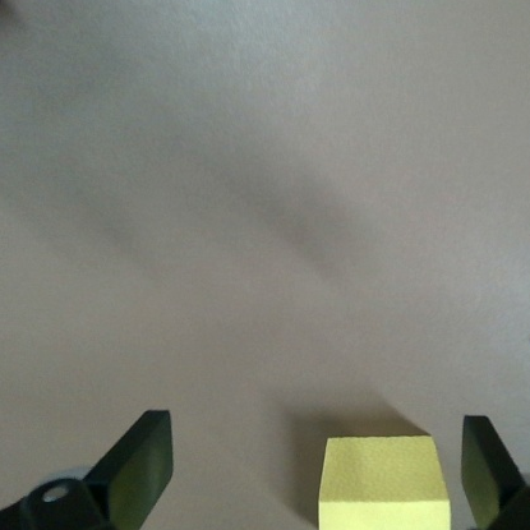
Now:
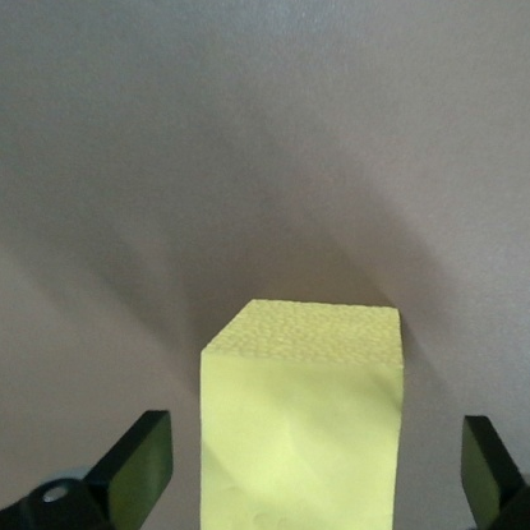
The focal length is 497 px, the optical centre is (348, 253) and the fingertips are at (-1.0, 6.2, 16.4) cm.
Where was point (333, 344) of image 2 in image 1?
[399, 482]
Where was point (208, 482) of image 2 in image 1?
out of view
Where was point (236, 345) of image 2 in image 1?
[338, 492]
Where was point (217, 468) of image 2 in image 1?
out of view
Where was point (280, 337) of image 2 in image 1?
[363, 480]
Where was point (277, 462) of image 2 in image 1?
out of view
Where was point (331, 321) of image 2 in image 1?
[390, 456]
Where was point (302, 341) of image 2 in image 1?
[378, 482]
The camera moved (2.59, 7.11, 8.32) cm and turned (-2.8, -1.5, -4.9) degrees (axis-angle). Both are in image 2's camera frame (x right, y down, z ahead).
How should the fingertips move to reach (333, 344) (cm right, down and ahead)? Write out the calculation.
In image 1: (399, 482)
Lens distortion: small
With the camera's turn undone = (399, 482) rotated by (2.8, 1.5, 4.9) degrees = (393, 458)
Shift in y = 458 − 344 = 114 px
Pixels from centre = 458 − 253 = 205 px
Depth = (focal length × move down − pixels from centre × move ahead) / shift = (497 × 7.11 − 205 × 8.32) / 114 = (3533.67 − 1705.6) / 114 = 1828.07 / 114 = 16.0 cm
Right of the camera = (x − centre x) × depth / focal length = (333 − 348) × 16.0 / 497 = -0.5 cm
Down from the camera = (y − centre y) × depth / focal length = (344 − 253) × 16.0 / 497 = 2.9 cm
Offset = (right, down, depth) − fingertips = (-0.5, 2.9, 16.0) − (-1.0, 6.2, 16.4) = (0.5, -3.3, -0.4) cm
Between the fingers? no
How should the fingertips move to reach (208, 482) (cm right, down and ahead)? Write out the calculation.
In image 1: out of view, so can't triangulate
Depth by eye ≈ 14.9 cm
Right of the camera = (x − centre x) × depth / focal length = (208 − 348) × 14.9 / 497 = -4.2 cm
Down from the camera = (y − centre y) × depth / focal length = (482 − 253) × 14.9 / 497 = 6.9 cm
Offset = (right, down, depth) − fingertips = (-4.2, 6.9, 14.9) − (-1.0, 6.2, 16.4) = (-3.2, 0.7, -1.5) cm
Between the fingers? maybe
